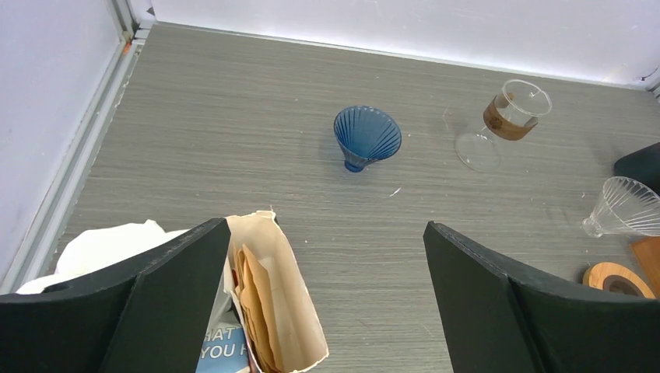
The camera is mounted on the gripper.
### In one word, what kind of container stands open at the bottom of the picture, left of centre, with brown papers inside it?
Box

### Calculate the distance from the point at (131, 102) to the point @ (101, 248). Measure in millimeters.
253 millimeters

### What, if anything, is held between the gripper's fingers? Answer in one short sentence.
The gripper is not holding anything.

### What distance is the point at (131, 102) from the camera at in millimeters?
515 millimeters or so.

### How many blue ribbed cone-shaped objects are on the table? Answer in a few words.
Just one

